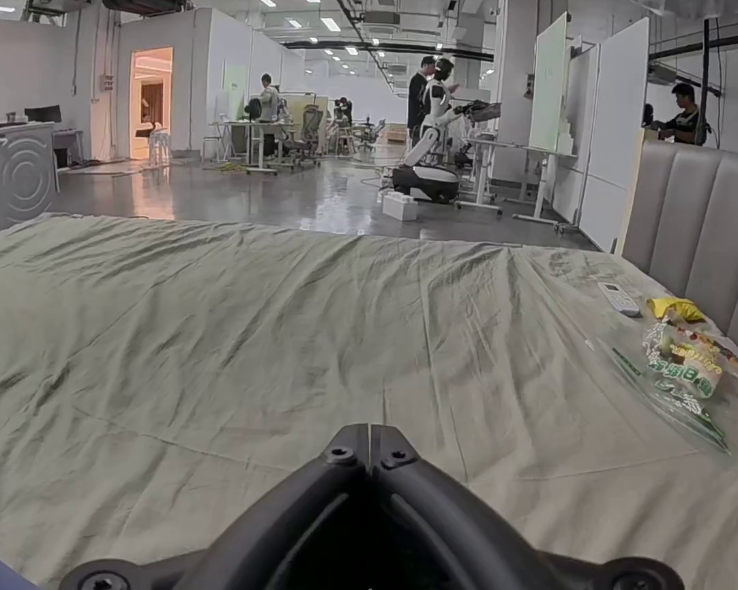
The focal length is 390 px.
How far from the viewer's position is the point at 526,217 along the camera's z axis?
11.910 ft

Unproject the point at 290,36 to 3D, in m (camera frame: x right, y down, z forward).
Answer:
(-1.560, -5.038, 6.375)

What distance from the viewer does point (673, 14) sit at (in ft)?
2.279

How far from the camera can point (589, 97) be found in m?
2.828

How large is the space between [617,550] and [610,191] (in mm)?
2931

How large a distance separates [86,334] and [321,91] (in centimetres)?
723.0

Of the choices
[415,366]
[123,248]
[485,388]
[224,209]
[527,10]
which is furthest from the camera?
[527,10]

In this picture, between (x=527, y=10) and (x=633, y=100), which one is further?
(x=527, y=10)

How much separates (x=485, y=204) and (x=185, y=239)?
3669 millimetres

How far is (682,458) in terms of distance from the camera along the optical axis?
1.036 feet

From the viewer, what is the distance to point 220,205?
3.570 m

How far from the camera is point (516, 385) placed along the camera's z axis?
1.492ft

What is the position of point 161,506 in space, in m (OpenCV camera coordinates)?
(-0.171, 0.179, 0.264)

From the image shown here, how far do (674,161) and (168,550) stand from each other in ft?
3.702

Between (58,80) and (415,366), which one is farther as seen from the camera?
(58,80)

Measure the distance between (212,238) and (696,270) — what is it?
1132 millimetres

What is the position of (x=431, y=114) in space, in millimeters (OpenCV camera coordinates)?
(641, -1833, 3641)

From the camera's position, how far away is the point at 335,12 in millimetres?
6188

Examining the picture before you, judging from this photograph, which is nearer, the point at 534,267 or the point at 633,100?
the point at 534,267

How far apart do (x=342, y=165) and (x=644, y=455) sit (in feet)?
20.497

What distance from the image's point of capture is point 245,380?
1.421 ft

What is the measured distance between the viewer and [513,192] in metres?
4.858

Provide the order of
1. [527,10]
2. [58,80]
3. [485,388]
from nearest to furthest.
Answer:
[485,388] < [527,10] < [58,80]
